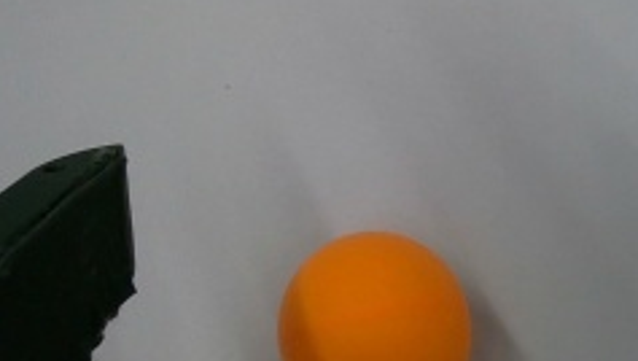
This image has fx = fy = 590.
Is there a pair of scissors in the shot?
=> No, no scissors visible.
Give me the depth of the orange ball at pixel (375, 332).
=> approx. 4.3 in
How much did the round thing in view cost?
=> The photo doesn't show a price, so I can't tell.
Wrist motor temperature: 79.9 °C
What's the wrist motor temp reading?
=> 79.9 °C
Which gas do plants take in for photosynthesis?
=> Carbon dioxide
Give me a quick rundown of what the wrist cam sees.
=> An orange ball sits at the bottom of the frame, partly cut off, against a plain light grey surface. A dark, angular piece with a rough edge pokes in from the left, probably part of the gripper.
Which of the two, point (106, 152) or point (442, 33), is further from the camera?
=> point (442, 33)
